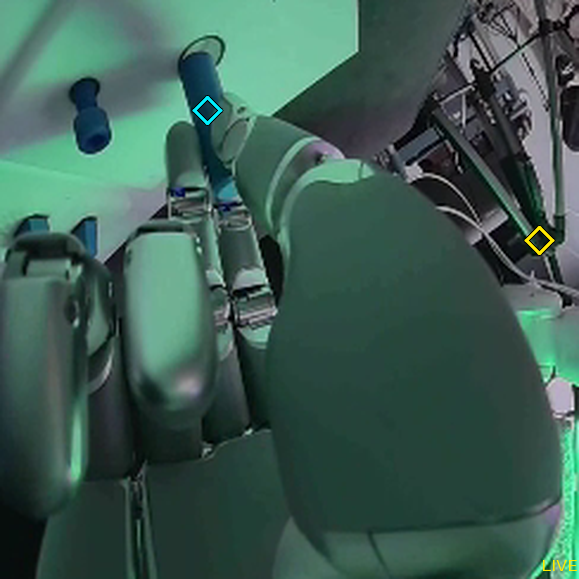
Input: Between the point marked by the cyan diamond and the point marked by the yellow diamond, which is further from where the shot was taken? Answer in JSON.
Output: {"result": "point marked by the yellow diamond"}
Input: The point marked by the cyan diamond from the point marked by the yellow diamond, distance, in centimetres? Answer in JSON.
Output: {"result_cm": 69.3}
